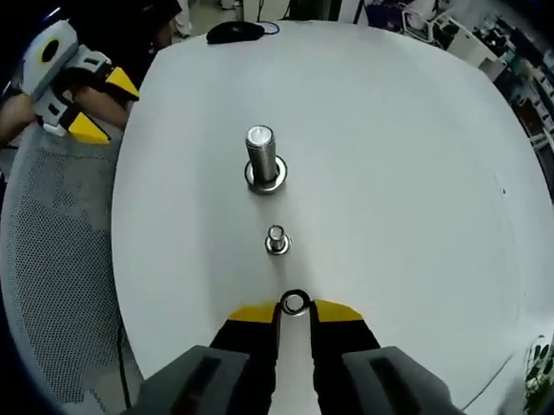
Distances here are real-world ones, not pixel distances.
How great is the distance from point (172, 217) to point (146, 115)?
0.18m

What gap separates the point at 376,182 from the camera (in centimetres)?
18.8

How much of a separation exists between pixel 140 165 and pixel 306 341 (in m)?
0.26

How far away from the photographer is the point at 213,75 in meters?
0.24

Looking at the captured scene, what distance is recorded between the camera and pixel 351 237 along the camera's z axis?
0.566 feet

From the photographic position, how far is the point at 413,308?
0.15m

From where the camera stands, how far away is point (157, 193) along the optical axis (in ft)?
0.62

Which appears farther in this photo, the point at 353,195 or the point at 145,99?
the point at 145,99

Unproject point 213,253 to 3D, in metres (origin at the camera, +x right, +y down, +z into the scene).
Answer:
(-0.057, 0.041, 0.170)

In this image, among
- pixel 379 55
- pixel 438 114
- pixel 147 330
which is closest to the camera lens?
pixel 147 330

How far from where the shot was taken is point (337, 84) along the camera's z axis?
0.23 meters

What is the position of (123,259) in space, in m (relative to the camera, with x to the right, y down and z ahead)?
(-0.169, 0.055, 0.167)

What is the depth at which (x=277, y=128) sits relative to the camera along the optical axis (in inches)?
8.19

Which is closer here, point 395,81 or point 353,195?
point 353,195

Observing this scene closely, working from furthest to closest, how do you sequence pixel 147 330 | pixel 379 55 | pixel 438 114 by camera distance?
pixel 379 55 > pixel 438 114 > pixel 147 330

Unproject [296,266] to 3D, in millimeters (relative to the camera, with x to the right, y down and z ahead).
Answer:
(16, 50, 166)

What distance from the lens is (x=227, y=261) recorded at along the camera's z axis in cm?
16.8

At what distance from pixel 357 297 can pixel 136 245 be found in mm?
224

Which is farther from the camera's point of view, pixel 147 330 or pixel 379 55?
pixel 379 55

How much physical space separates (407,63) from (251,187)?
421 mm

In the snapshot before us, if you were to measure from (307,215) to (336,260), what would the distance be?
0.156 ft

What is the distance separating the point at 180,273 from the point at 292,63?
31.4 cm

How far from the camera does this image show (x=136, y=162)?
0.663 feet
